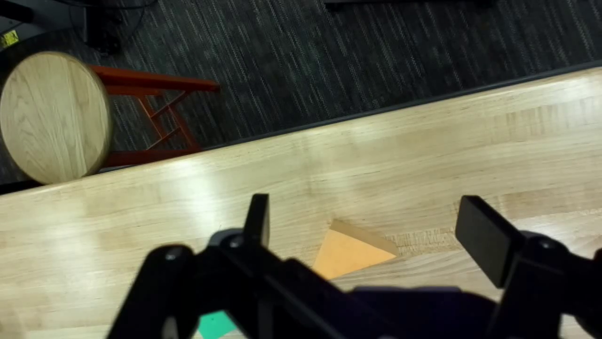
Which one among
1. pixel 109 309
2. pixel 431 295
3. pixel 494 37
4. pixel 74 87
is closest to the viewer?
pixel 431 295

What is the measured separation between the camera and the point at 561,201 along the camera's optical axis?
0.34 m

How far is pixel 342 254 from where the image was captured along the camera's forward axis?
357mm

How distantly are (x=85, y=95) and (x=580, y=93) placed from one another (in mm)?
914

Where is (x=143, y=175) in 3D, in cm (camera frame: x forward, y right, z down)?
(44.9, -20.6, 0.8)

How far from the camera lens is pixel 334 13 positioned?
127.0cm

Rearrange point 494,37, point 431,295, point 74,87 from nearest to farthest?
point 431,295 → point 74,87 → point 494,37

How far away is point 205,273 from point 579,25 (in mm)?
1452

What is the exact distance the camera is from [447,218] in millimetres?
365

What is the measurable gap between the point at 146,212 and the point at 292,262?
16.18 inches

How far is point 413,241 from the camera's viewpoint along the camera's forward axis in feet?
1.24

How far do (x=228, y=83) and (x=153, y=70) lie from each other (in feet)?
1.15

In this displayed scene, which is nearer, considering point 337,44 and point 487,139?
point 487,139

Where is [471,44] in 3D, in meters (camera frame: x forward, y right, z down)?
(1.180, 0.580, -0.428)

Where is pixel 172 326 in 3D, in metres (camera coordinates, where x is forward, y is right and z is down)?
(0.083, -0.031, 0.037)

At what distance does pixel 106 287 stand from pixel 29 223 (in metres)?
0.15

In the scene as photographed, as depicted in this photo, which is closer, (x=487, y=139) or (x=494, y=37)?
(x=487, y=139)

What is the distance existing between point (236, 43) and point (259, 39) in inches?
3.78

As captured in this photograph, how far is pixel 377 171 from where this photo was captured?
0.38 m

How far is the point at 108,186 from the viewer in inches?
18.25

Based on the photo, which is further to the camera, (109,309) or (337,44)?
(337,44)

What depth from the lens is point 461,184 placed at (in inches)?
14.08

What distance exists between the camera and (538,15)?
1127 mm
